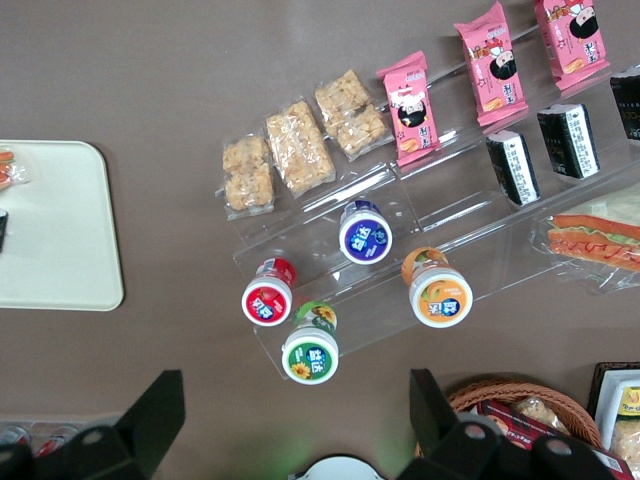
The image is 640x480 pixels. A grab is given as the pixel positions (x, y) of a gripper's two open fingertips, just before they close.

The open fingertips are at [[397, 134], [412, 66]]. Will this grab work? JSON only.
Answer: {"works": false, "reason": "too_narrow"}

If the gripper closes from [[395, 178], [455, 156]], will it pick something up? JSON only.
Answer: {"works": false, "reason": "slips"}

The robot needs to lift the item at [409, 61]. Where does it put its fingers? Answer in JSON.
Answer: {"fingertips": [[381, 122], [434, 107]]}

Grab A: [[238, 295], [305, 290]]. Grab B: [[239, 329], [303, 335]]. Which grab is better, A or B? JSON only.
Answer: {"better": "A", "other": "misses"}

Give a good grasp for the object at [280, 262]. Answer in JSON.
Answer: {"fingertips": [[240, 281], [300, 304]]}

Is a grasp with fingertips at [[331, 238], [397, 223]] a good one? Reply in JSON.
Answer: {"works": true}

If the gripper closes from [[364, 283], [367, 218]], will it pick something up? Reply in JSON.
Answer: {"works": false, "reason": "finger_hits_object"}

